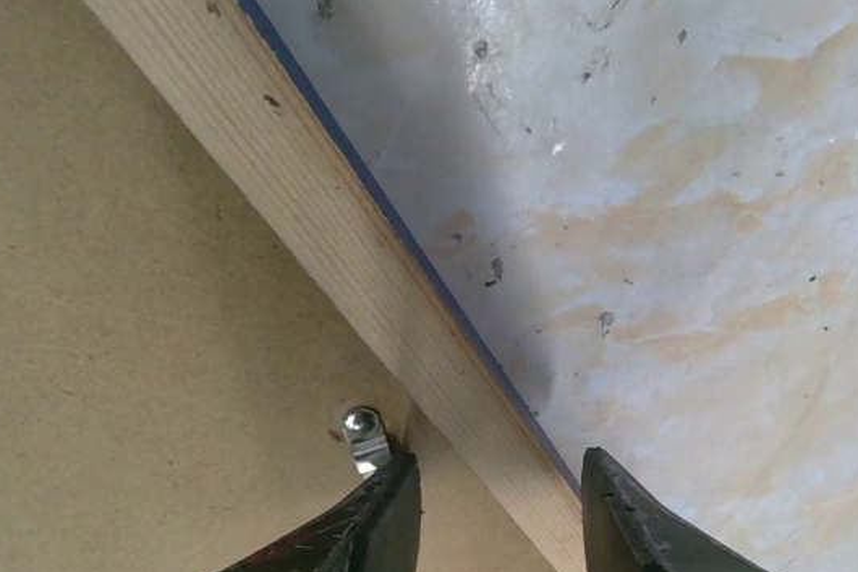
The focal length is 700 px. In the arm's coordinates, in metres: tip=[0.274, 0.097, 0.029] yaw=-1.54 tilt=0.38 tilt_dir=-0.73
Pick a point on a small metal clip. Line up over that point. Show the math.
Small metal clip: at (361, 425)
Going straight down, the gripper lands at: (498, 461)
Offset right in the picture ≈ -0.027 m
Offset up in the picture ≈ 0.011 m
Picture right, in the arm's axes = (cos(yaw), sin(yaw)) = (cos(-1.54), sin(-1.54)) = (0.031, -1.000)
Picture up, in the arm's axes = (-sin(yaw), cos(yaw)) = (1.000, 0.031)
Move = offset right × picture right + offset up × picture up = -0.027 × (0.031, -1.000) + 0.011 × (1.000, 0.031) = (0.010, 0.027) m
Goal = tip + move = (0.274, 0.097) + (0.010, 0.027) = (0.284, 0.124) m
Length of the move = √(0.010² + 0.027²) = 0.029 m
Lined up before the move (within 0.02 m)? 0.029 ≥ 0.02, so no
